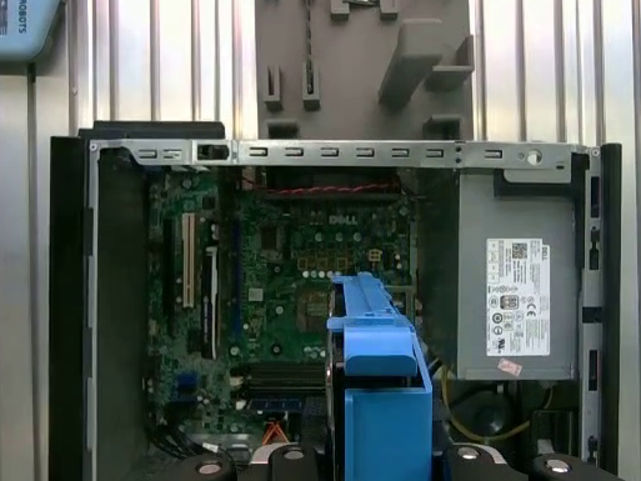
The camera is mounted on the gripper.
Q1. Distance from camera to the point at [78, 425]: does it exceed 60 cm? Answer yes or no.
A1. No.

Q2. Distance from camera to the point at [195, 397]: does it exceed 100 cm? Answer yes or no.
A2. No.

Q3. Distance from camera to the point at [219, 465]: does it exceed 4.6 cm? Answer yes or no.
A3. Yes.

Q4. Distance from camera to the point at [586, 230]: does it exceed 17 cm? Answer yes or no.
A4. Yes.

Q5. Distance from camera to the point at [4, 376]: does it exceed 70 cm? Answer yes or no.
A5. No.

